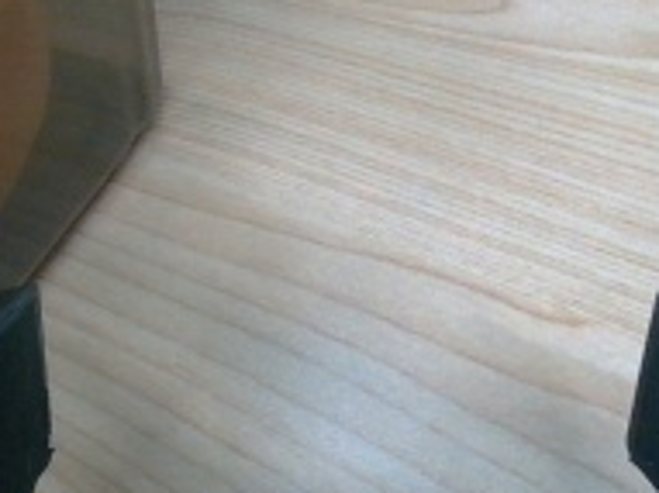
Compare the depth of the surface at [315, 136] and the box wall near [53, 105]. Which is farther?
surface at [315, 136]
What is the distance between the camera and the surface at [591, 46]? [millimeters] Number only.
202
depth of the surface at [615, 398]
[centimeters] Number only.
13.8
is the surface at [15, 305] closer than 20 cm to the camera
yep
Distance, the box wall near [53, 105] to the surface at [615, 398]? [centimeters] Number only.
11.9
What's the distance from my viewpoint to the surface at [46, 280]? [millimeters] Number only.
154
